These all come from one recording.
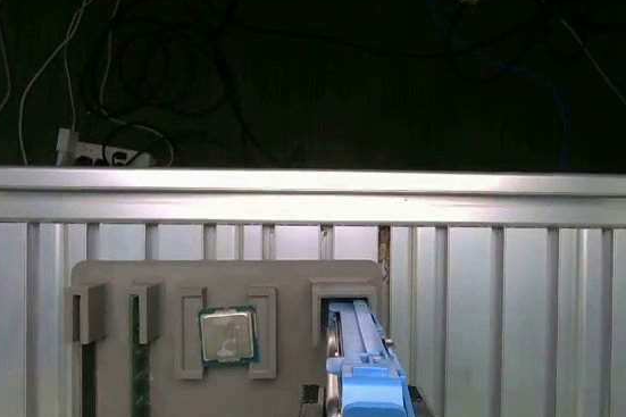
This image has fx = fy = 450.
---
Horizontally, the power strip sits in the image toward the left.
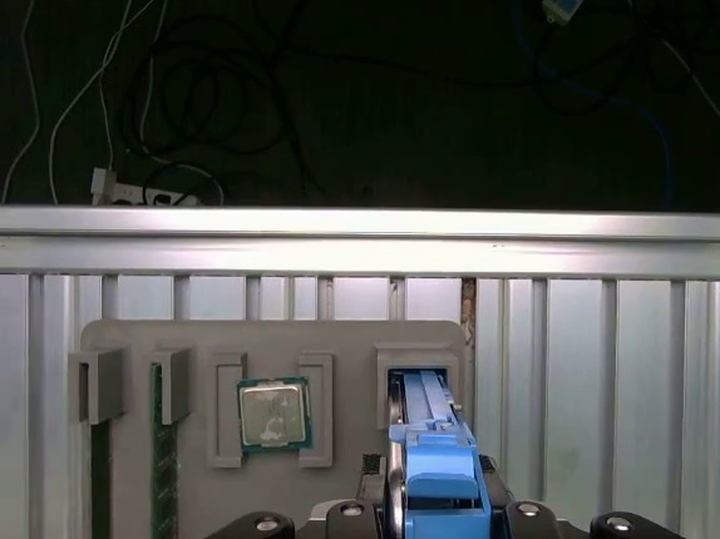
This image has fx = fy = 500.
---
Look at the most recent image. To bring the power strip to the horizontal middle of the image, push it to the left.
